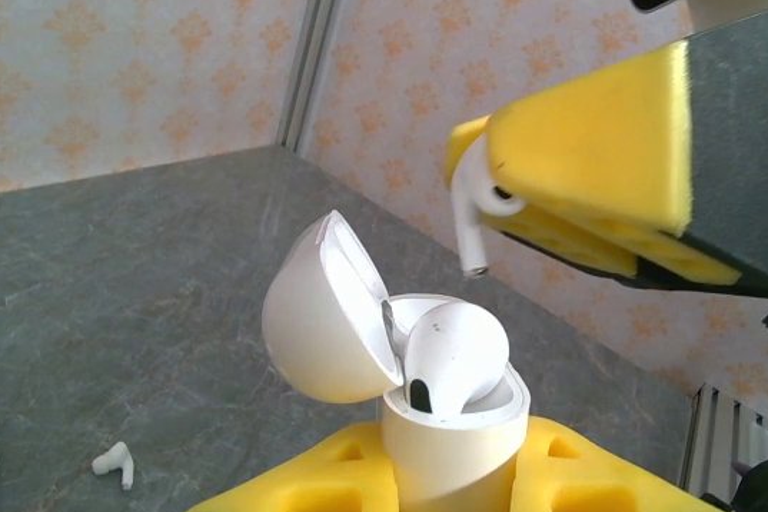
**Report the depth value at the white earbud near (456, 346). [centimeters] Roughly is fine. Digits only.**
8

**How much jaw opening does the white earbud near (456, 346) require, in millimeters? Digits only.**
15

